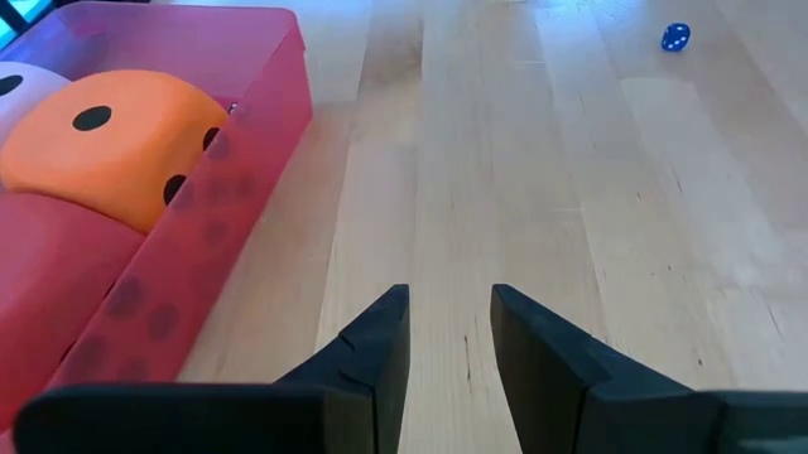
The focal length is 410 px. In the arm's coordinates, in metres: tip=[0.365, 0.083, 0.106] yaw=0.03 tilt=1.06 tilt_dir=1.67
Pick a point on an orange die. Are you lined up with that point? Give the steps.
Orange die: pixel (105, 146)
Spot straight below the gripper: (455, 409)
Gap right in the picture ≈ -0.138 m
Gap up in the picture ≈ 0.081 m
Picture right, in the arm's axes = (cos(yaw), sin(yaw)) = (cos(0.03), sin(0.03)) = (1.000, 0.030)
Picture up, in the arm's axes = (-sin(yaw), cos(yaw)) = (-0.030, 1.000)
Move = gap right × picture right + gap up × picture up = -0.138 × (1.000, 0.030) + 0.081 × (-0.030, 1.000) = (-0.140, 0.077) m
Target = tip + move = (0.365, 0.083) + (-0.140, 0.077) = (0.225, 0.160) m
Distance to move = √((-0.140)² + 0.077²) = 0.160 m
Lined up (within 0.02 m)? 0.160 ≥ 0.02, so no
